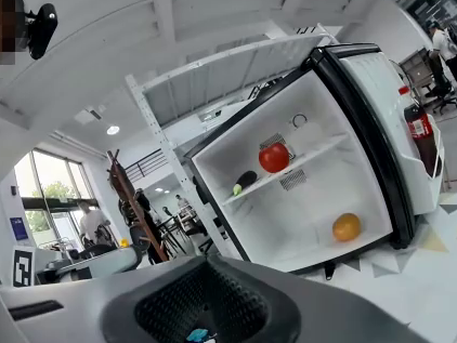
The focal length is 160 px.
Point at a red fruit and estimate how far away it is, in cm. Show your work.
Pixel: (273, 157)
Edges: (261, 165), (287, 152)
Span in the image = sqrt((287 - 261)**2 + (165 - 152)**2) = 29 px
Physical span ~ 7.3 cm
Distance from the camera = focal length * physical span / span in the image = 160 * 7.3 / 29 = 40.3 cm
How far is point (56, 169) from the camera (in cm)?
403.0
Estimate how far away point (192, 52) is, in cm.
167.1
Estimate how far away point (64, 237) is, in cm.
321.9
